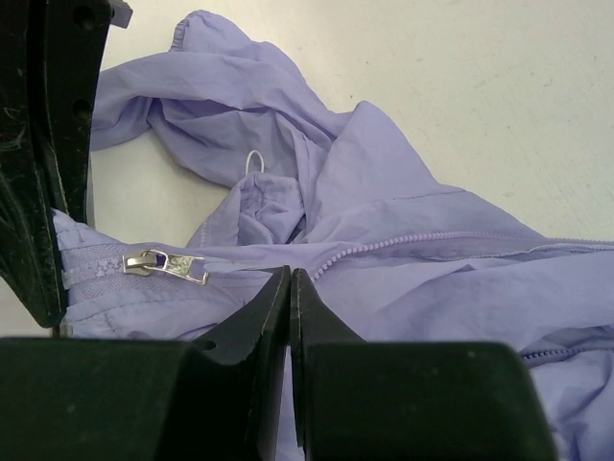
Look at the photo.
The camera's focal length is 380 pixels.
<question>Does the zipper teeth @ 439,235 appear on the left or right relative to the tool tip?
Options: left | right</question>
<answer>right</answer>
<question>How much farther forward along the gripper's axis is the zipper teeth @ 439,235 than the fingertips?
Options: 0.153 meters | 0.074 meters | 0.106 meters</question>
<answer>0.074 meters</answer>
